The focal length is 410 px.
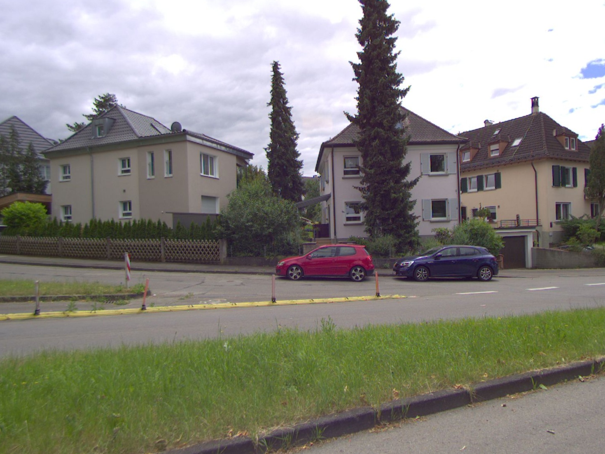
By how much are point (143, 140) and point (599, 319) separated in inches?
1053

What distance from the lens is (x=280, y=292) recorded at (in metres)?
11.8

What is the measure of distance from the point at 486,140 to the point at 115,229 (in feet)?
103

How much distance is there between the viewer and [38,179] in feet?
108

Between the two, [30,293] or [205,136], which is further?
[205,136]

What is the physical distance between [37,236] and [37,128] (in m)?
18.9

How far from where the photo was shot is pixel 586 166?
1139 inches

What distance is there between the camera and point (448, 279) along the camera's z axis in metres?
15.1

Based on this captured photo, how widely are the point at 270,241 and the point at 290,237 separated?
60.5 inches

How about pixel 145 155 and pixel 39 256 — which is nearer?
pixel 39 256

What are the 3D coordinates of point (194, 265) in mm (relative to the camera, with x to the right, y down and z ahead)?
(-5075, 1761, 19295)

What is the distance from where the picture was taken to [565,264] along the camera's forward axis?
66.4 feet

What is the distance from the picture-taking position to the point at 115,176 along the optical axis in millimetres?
28032

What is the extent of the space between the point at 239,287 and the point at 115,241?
12638mm

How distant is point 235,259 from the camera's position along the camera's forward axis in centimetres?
2086

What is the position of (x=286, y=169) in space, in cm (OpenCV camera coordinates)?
(-126, -452, 3305)

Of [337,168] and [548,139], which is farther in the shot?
[548,139]

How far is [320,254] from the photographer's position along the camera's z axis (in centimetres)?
1668

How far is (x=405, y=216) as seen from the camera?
72.8 feet

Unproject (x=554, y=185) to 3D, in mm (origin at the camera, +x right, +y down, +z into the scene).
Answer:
(20235, -3180, 31896)

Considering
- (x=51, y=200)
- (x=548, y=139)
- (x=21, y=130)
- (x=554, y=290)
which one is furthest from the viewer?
(x=21, y=130)

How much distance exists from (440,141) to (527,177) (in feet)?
39.3

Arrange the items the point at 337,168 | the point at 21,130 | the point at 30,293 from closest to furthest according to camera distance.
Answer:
the point at 30,293, the point at 337,168, the point at 21,130
